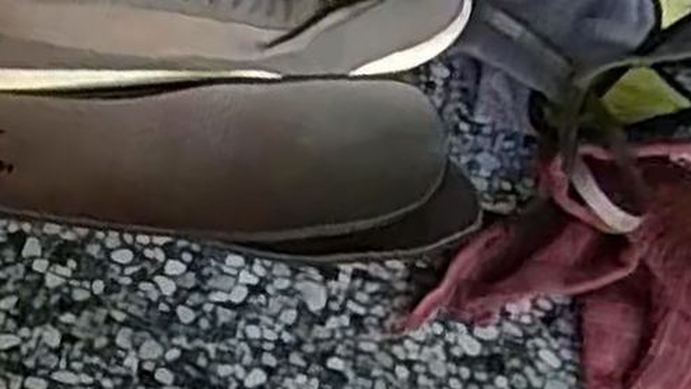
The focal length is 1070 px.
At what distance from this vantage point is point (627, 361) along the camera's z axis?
0.461 m

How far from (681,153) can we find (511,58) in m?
0.095

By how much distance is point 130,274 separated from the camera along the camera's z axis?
0.451 m

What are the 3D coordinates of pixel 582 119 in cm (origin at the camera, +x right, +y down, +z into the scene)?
(11.0, -3.6, 53.6)

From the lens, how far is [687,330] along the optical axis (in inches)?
17.87

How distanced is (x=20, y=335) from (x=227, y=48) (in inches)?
6.46

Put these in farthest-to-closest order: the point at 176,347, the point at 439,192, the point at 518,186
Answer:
the point at 518,186 > the point at 439,192 > the point at 176,347

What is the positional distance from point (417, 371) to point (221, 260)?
9.2 cm

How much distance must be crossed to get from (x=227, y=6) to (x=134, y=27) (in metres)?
0.043

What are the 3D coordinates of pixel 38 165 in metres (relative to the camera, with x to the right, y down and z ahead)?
(-0.140, -0.012, 0.476)

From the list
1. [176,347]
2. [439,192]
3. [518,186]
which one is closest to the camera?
[176,347]

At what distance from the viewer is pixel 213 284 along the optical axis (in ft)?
1.499

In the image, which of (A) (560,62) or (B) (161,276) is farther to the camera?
(A) (560,62)

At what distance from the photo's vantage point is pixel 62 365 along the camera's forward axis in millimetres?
418

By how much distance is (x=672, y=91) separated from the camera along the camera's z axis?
58.2cm

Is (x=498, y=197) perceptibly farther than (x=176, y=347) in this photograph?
Yes

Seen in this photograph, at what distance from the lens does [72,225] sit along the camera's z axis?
0.456 metres

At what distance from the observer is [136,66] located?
19.65 inches

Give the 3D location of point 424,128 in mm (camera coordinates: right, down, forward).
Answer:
(36, -31, 511)

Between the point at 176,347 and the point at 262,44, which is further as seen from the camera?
the point at 262,44

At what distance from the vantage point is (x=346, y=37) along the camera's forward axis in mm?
520

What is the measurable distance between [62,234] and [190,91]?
0.321 ft

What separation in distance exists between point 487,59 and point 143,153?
18.0 centimetres
